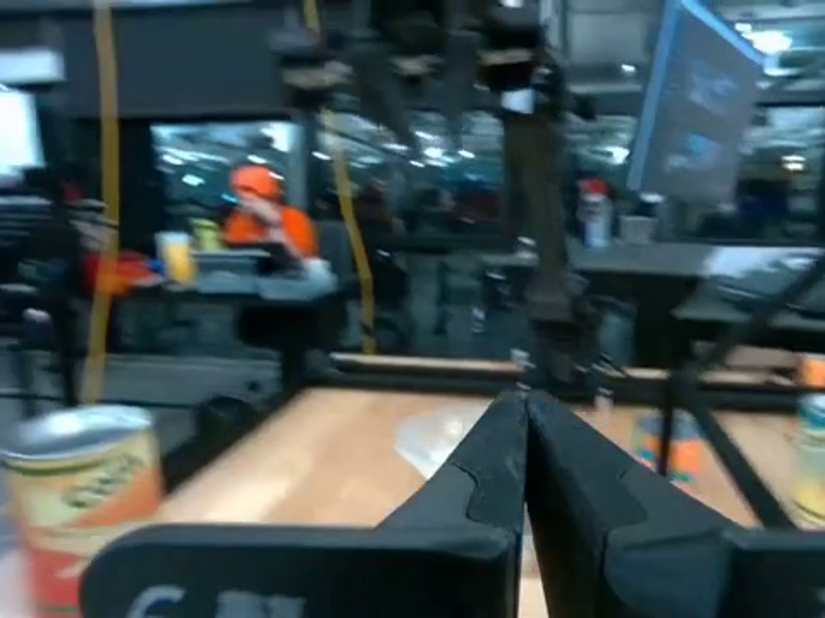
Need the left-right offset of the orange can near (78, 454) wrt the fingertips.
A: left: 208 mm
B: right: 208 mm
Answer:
A
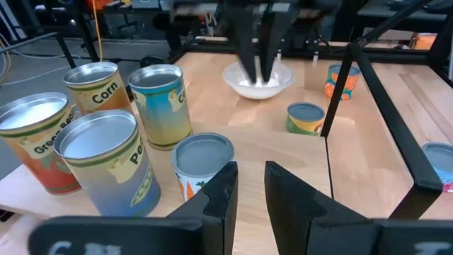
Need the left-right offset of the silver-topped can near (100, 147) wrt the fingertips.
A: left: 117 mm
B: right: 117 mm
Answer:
A
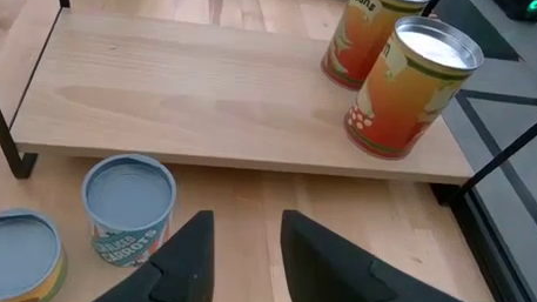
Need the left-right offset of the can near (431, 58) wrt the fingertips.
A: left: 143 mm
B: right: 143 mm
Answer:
B
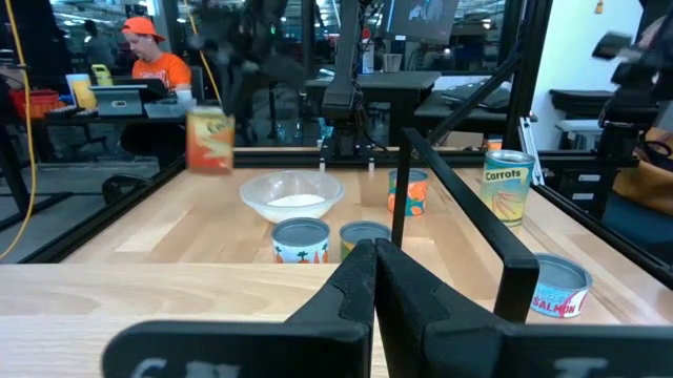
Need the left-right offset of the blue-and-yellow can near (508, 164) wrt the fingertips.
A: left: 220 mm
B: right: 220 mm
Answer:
B
